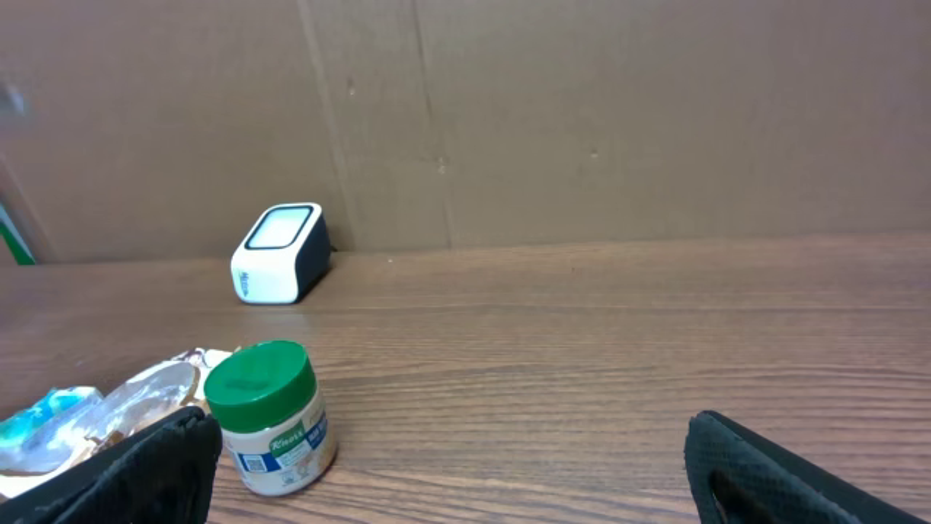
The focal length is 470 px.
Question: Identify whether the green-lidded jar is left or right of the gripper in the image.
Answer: left

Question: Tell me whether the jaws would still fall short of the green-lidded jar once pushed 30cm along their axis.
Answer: no

